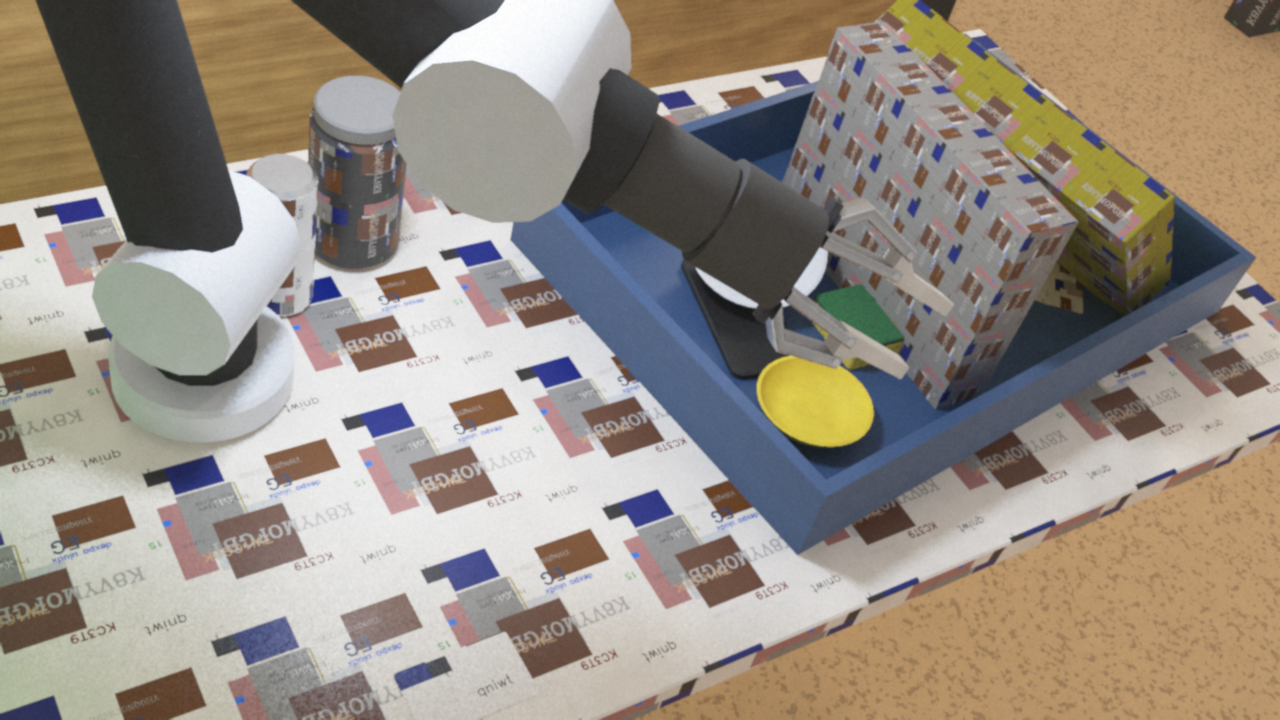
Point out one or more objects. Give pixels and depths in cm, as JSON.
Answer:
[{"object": "jar", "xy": [356, 172], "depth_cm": 110.8}, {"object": "card", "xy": [467, 681], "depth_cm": 94.3}]

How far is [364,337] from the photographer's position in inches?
44.91

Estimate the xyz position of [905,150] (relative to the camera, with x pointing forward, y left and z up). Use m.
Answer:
(1.172, -0.225, 0.178)

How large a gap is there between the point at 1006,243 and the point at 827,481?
243 mm

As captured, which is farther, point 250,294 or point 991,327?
point 991,327

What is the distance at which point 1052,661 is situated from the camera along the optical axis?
2.012 m

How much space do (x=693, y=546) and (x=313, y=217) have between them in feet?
1.285

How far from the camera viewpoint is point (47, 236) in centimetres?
114.7

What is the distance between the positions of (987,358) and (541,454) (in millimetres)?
396

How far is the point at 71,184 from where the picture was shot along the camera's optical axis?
134.9cm

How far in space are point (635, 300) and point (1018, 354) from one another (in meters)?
0.391

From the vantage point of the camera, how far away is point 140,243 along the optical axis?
935 mm

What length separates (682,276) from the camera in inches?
49.87

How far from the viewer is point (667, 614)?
1.014m

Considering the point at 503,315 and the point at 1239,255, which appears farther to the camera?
the point at 1239,255

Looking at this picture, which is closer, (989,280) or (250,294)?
(250,294)

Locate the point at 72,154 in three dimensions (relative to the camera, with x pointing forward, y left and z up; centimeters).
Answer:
(132.5, 54.5, 19.7)

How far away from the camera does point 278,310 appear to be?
1.128 meters
